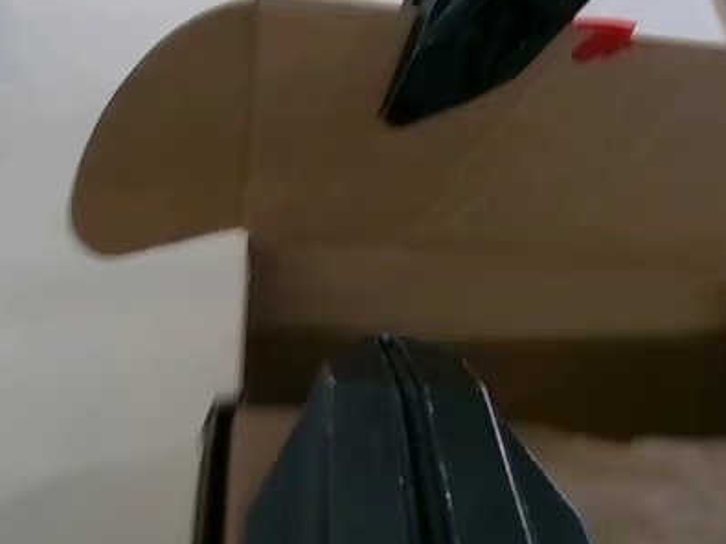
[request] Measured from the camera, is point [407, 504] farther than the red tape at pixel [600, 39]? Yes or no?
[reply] no
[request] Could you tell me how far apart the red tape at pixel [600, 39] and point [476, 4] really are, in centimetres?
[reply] 2.8 centimetres
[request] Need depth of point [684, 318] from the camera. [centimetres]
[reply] 19.3 centimetres
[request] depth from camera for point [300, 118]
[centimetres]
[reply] 15.3 centimetres
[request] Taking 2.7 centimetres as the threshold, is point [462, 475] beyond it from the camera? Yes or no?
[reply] yes
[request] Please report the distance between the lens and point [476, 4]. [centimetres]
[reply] 15.3 centimetres
